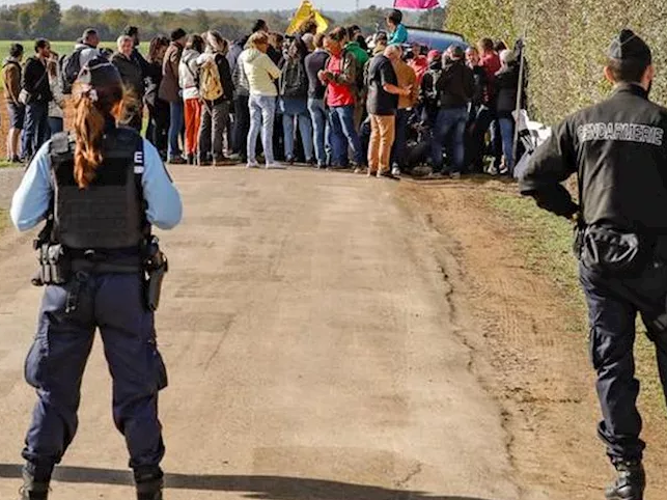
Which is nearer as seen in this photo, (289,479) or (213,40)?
(289,479)

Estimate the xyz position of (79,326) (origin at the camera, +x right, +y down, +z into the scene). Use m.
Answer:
(-1.08, 0.32, 6.94)

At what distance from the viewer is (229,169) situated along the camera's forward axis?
22.0 meters

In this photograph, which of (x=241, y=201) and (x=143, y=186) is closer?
(x=143, y=186)

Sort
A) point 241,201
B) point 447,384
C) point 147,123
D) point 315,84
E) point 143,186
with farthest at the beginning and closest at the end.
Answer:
point 147,123
point 315,84
point 241,201
point 447,384
point 143,186

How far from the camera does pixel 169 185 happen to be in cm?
704

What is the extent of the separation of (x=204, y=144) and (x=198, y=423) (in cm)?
1429

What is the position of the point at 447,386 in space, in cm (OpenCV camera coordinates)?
(71, 85, 1021)

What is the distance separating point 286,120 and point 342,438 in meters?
14.2

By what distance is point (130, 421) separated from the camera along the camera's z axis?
6.96 m

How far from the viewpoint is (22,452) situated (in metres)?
7.16

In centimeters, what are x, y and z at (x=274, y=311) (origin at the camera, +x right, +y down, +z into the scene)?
(-44, 46, 1229)

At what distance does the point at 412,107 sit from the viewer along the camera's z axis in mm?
21501

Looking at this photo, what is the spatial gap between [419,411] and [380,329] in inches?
98.2

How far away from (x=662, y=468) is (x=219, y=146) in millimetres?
14209

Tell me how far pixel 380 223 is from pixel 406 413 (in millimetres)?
8065

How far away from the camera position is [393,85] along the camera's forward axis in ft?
67.0

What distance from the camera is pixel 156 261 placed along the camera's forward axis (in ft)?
22.9

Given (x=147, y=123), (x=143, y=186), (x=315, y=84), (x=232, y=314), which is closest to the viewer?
(x=143, y=186)

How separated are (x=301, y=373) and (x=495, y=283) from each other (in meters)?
4.46

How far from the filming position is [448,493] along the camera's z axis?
7.76 meters

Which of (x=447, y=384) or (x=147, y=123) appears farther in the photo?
(x=147, y=123)

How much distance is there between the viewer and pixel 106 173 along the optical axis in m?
6.88
